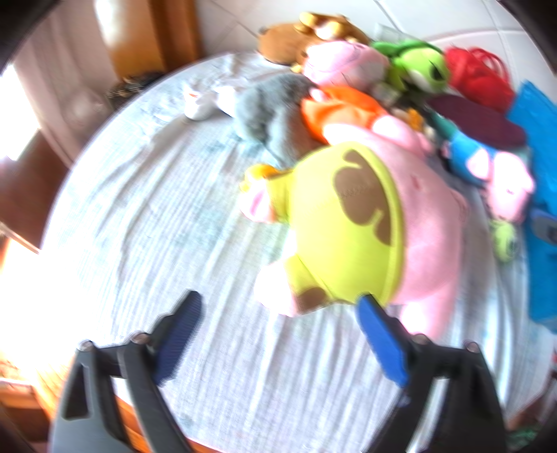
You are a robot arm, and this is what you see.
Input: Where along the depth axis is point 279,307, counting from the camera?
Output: around 15.4 cm
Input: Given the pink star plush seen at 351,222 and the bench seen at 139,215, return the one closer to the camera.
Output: the pink star plush
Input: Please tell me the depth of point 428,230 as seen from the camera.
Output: around 11.3 cm
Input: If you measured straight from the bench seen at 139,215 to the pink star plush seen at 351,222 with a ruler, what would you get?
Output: around 25.9 cm
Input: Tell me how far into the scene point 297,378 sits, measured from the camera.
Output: around 16.8 cm
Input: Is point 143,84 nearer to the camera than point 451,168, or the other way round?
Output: point 451,168
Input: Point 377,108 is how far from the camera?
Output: around 22.9 cm
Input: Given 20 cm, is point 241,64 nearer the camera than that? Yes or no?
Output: no
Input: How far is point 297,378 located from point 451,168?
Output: around 40.4 cm
